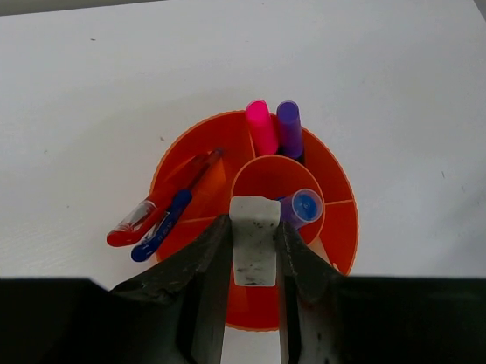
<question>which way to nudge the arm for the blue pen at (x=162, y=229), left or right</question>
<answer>Confirmed: left.</answer>
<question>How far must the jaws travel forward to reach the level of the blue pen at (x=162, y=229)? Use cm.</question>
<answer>Around 1.4 cm to go.</answer>
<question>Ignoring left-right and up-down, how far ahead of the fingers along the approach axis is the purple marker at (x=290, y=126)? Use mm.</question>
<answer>The purple marker at (x=290, y=126): 98 mm.</answer>
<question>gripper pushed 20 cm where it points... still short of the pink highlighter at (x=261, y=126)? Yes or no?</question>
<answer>No.</answer>
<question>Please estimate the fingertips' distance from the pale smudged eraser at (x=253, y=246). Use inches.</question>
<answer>The gap is 0.4 in.</answer>
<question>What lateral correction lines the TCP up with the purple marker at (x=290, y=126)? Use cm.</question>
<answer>Just about 2.0 cm right.</answer>
